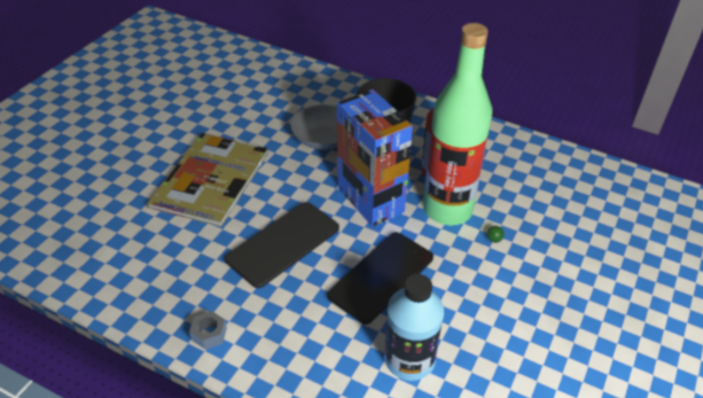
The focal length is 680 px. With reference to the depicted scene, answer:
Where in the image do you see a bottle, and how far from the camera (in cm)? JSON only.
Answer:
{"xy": [413, 329], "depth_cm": 74.3}

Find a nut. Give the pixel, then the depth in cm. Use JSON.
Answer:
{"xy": [205, 322], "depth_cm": 86.3}

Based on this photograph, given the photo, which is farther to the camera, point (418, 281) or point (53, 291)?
point (53, 291)

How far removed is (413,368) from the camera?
79.6cm

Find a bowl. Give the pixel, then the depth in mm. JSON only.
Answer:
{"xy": [317, 126], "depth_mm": 1148}

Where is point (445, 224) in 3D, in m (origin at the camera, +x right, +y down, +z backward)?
(0.138, 0.037, -0.996)

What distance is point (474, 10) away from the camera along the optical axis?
264.1cm

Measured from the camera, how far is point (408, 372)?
2.631 feet

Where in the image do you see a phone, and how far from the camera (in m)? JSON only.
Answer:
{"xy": [379, 278], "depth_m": 0.916}

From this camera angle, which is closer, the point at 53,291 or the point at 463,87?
the point at 463,87

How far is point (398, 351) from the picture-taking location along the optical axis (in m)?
0.780

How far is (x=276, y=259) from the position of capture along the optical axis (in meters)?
0.938

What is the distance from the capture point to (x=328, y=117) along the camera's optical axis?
115.2 centimetres

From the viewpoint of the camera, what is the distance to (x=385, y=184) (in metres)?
0.945

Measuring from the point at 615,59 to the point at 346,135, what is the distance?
5.911 ft

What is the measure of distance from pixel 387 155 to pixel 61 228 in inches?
18.69

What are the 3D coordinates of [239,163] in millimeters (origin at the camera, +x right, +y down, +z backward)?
(-174, -55, -1075)

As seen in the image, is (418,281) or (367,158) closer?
(418,281)

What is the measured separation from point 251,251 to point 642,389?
534 mm

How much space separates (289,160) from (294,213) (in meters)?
0.128

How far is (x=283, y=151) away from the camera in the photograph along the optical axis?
1.109m
